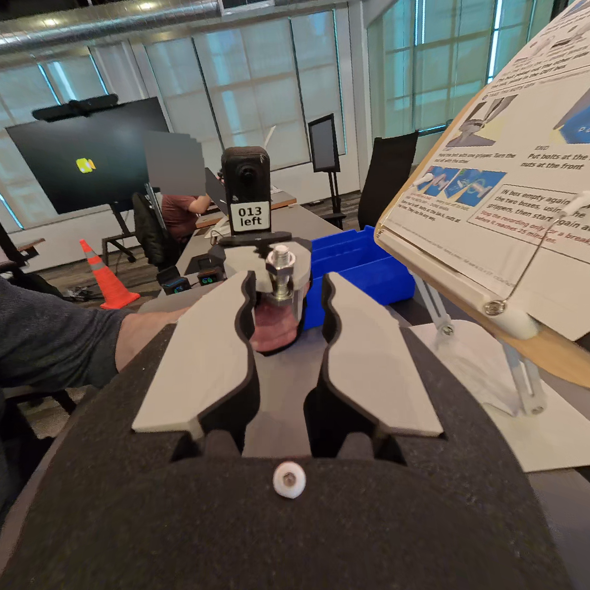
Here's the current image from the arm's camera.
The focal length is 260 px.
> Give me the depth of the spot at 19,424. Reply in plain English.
From the viewpoint of this photo, the spot at 19,424 is 0.480 m away.
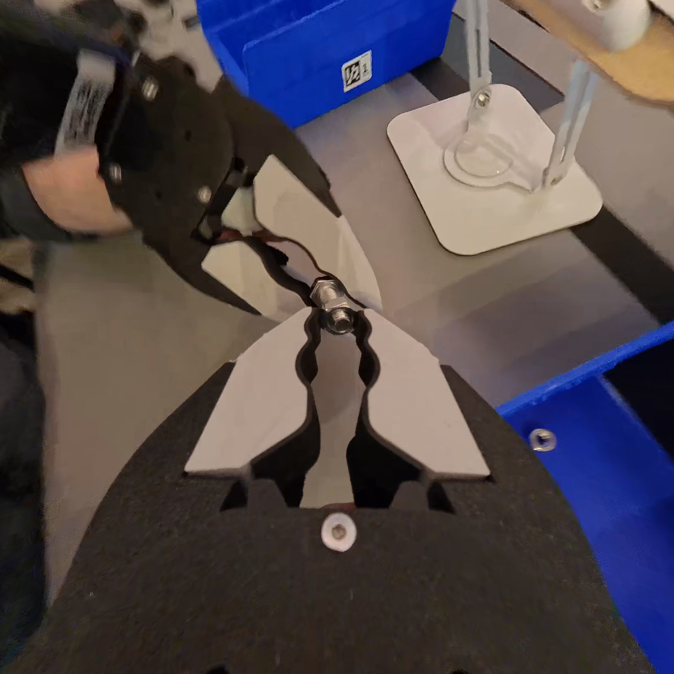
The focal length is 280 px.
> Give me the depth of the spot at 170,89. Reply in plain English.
From the viewpoint of this photo, the spot at 170,89 is 0.117 m away.
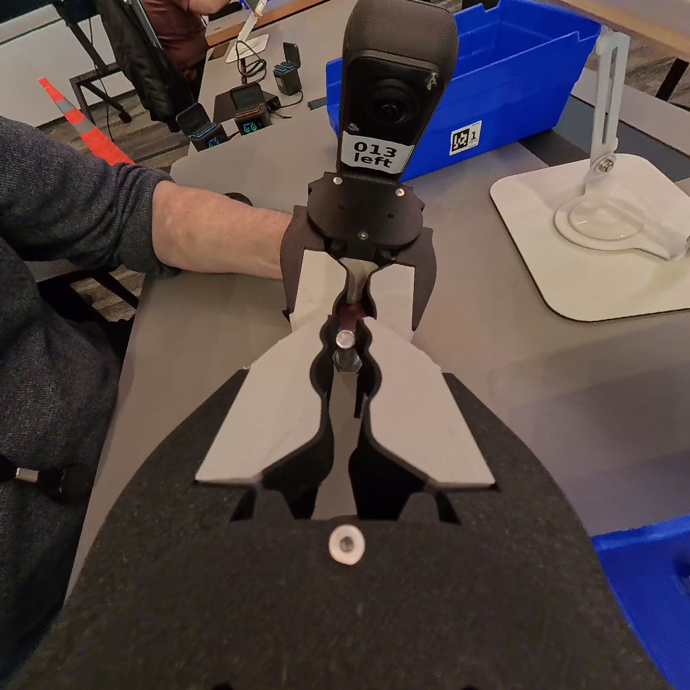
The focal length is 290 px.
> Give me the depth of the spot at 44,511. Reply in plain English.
From the viewpoint of this photo, the spot at 44,511 is 0.235 m away.
